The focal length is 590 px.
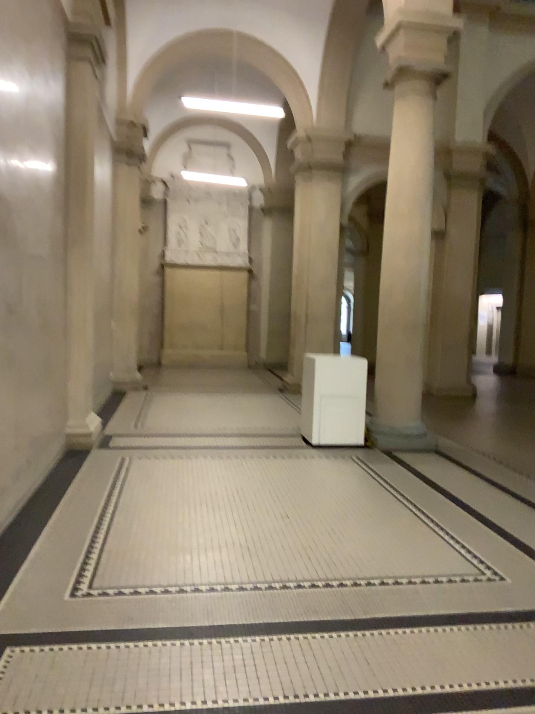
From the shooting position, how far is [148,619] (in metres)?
2.81

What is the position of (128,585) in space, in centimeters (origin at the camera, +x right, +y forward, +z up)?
(-75, 314, -123)

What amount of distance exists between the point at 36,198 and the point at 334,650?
3.58m

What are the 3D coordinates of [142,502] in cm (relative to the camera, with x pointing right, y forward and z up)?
(-95, 443, -110)

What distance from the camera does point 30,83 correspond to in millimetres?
3992

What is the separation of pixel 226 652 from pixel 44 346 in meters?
3.12

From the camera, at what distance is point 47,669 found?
94.5 inches

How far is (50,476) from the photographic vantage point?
16.3 feet

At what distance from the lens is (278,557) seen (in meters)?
3.56

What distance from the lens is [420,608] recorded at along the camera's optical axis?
301 cm

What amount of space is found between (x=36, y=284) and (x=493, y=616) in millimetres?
3783

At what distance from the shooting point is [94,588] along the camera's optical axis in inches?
122

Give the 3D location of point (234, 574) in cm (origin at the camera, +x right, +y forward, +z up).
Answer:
(-19, 331, -123)

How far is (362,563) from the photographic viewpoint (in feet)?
11.6

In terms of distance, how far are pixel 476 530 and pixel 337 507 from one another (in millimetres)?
996

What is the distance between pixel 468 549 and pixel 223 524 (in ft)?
5.30

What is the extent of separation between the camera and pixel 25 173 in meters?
4.10
